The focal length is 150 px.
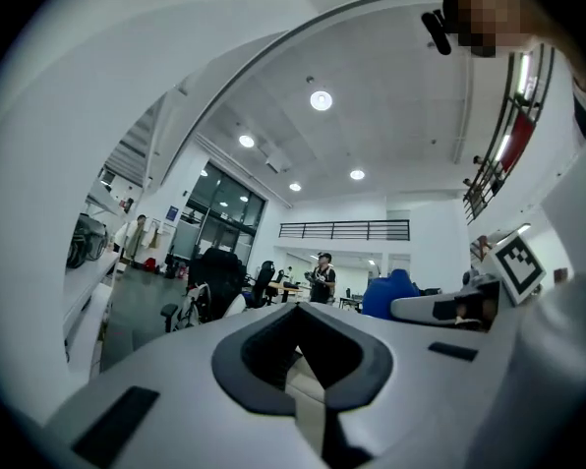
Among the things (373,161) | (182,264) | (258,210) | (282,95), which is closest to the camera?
(282,95)

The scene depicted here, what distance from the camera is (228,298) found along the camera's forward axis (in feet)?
3.97

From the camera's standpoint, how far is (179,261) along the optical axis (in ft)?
13.68

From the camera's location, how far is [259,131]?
15.628ft

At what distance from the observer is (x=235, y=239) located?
19.968 ft

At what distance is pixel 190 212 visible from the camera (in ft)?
15.06

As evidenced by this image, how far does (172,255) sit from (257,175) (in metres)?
4.67

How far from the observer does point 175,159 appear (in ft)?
7.81

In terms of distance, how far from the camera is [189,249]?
180.00 inches

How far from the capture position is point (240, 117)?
425.8cm

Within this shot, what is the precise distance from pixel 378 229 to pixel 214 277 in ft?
18.50

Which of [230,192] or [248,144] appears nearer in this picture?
[248,144]

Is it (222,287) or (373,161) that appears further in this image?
(373,161)

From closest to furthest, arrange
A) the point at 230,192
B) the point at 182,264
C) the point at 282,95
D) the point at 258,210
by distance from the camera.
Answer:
the point at 282,95
the point at 182,264
the point at 230,192
the point at 258,210

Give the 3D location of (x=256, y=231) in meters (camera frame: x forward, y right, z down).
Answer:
(6.888, -1.742, -0.139)

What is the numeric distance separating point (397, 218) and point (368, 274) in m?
2.88

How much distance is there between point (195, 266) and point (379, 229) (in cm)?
579.1

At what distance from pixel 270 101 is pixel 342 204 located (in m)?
4.98

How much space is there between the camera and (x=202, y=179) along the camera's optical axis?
4877 millimetres

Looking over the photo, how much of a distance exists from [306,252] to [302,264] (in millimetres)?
1497

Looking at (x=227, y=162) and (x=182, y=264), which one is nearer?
(x=182, y=264)

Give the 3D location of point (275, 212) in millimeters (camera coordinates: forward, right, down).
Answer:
(7533, -887, -1116)

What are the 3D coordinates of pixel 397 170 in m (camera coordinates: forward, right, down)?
(4.893, 4.177, -2.541)
